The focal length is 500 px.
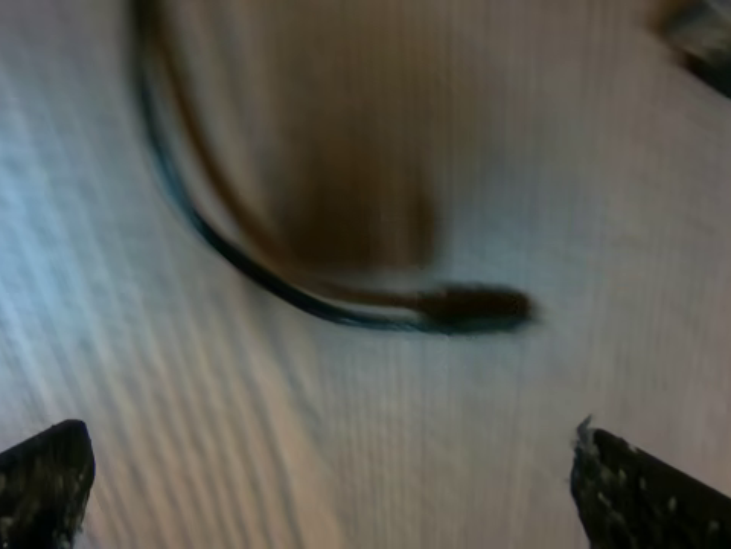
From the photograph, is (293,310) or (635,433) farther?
(635,433)

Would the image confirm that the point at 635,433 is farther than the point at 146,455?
Yes

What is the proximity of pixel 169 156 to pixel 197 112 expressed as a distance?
1.3 cm

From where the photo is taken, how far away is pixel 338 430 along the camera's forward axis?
0.514 feet

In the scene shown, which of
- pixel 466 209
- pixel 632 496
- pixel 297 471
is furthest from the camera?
pixel 297 471

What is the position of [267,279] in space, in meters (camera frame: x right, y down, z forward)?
(-0.027, 0.001, 0.136)

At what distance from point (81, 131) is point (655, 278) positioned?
0.164 metres

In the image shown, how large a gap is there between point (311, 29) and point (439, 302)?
80mm

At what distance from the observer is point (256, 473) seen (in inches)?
6.24

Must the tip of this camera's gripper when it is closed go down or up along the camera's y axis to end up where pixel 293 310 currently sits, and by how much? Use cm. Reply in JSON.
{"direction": "up", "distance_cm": 2.4}

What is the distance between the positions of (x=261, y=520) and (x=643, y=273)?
146 millimetres

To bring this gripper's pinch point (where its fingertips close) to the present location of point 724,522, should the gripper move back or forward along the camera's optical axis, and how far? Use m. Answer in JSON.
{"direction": "back", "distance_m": 0.031}

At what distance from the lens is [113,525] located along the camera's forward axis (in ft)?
0.522

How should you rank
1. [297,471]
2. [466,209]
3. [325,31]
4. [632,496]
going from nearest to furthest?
[632,496], [325,31], [466,209], [297,471]

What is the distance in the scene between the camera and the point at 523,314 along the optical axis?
0.495 ft

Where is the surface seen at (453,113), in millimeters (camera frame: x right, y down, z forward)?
(22, -41, 127)

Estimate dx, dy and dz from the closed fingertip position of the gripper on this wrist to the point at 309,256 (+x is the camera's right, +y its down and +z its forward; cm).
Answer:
(-0.9, -3.9, 4.0)

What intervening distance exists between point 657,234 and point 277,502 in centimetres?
14.5

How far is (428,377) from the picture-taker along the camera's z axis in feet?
0.506

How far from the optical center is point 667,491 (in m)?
0.072

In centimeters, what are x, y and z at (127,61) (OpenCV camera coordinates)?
(-5.6, -5.0, 11.2)

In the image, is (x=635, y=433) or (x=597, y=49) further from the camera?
(x=635, y=433)

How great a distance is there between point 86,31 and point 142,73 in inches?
0.58

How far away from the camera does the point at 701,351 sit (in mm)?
165

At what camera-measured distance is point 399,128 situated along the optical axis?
0.127m

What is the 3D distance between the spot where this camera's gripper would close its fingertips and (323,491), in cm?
8.1

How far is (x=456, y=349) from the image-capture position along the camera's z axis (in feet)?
0.499
